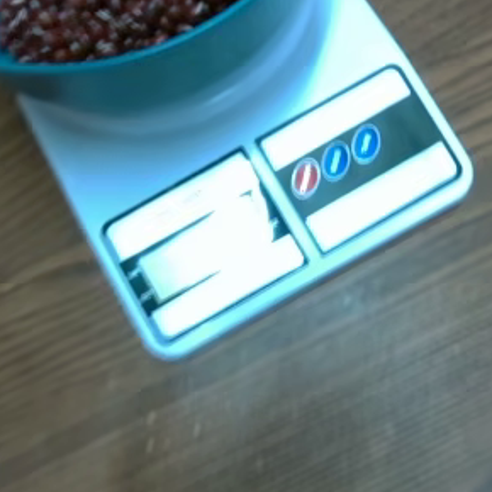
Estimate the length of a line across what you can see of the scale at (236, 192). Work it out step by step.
True size ≈ 15.2 cm
Edge pixels: (86, 235), (408, 59)
Size in the image = √((408 - 86)² + (235 - 59)²) = 367 px
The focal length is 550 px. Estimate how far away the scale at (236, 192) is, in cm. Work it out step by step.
Depth = focal length · true size / size in the image = 550 · 15.2 / 367 = 22.8 cm
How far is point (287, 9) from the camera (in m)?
0.196
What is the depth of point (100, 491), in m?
0.226
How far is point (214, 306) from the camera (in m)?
0.221
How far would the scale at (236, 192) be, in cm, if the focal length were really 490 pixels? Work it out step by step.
Depth = focal length · true size / size in the image = 490 · 15.2 / 367 = 20.3 cm
